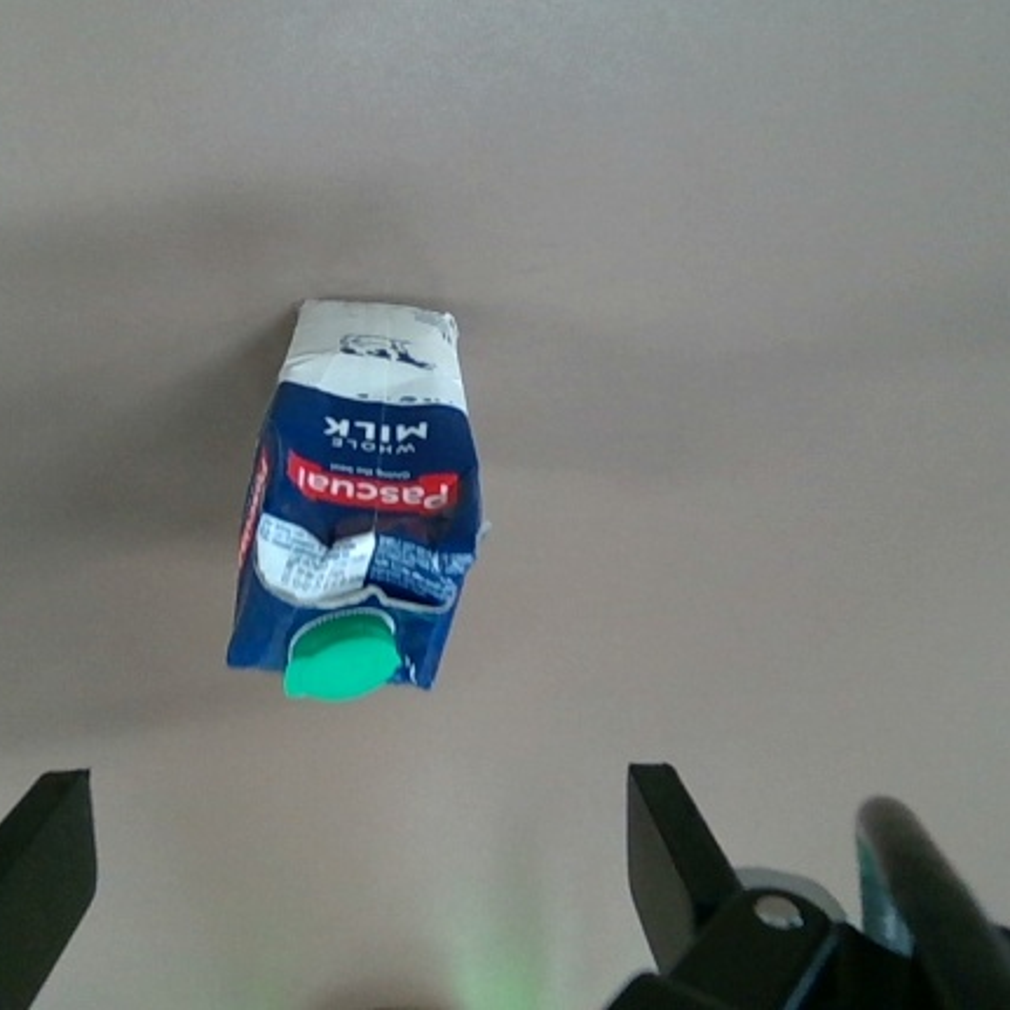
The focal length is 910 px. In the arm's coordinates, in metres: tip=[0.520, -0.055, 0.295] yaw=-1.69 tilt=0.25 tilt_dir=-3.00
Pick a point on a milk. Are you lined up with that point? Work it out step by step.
Milk: pixel (355, 523)
Spot straight below the gripper: (355, 539)
Gap right in the picture ≈ 0.000 m
Gap up in the picture ≈ 0.000 m
Picture right, in the arm's axes = (cos(yaw), sin(yaw)) = (cos(-1.69), sin(-1.69)) = (-0.119, -0.993)
Picture up, in the arm's axes = (-sin(yaw), cos(yaw)) = (0.993, -0.119)
Move = gap right × picture right + gap up × picture up = 0.000 × (-0.119, -0.993) + 0.000 × (0.993, -0.119) = (0.000, 0.000) m
New position = tip + move = (0.520, -0.055) + (0.000, 0.000) = (0.520, -0.055) m
Length of the move = √(0.000² + 0.000²) = 0.000 m
Lined up (within 0.02 m)? 0.000 < 0.02, so yes
